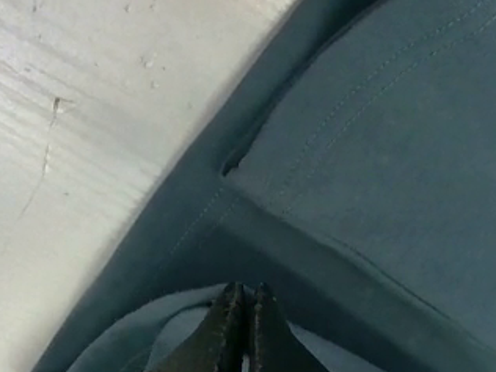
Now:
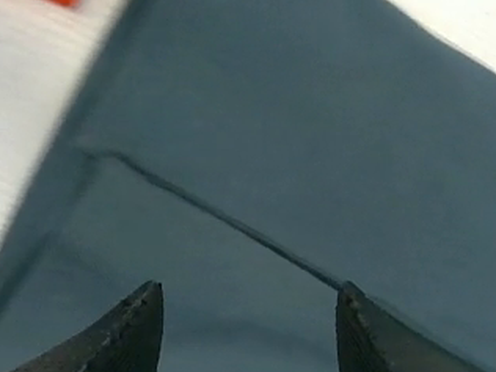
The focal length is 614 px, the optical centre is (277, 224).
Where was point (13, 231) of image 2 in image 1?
[115, 266]
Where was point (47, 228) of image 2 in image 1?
[162, 268]
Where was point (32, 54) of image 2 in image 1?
[176, 33]
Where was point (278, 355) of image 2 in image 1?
out of view
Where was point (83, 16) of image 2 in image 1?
out of view
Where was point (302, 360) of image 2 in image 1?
out of view
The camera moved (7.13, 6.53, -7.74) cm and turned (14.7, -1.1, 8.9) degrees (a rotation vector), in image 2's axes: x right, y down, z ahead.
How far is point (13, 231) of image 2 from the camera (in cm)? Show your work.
In image 1: (115, 266)
Lens distortion: small
With the camera's turn undone = (115, 266) rotated by (-14.7, 1.1, -8.9) degrees = (140, 455)
Disparity in y = 455 - 231 = 224 px
Pixels from centre = 455 - 224 = 231 px
Depth = (focal length * move down - pixels from centre * move ahead) / disparity = (614 * 6.53 - 231 * (-7.74)) / 224 = (4009.42 - (-1787.94)) / 224 = 5797.36 / 224 = 25.9 cm
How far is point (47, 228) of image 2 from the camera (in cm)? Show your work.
In image 1: (162, 268)
Lens distortion: small
With the camera's turn undone = (162, 268) rotated by (-14.7, 1.1, -8.9) degrees = (189, 450)
Disparity in y = 450 - 228 = 222 px
Pixels from centre = 450 - 224 = 226 px
Depth = (focal length * move down - pixels from centre * move ahead) / disparity = (614 * 6.53 - 226 * (-7.74)) / 222 = (4009.42 - (-1749.24)) / 222 = 5758.66 / 222 = 25.9 cm
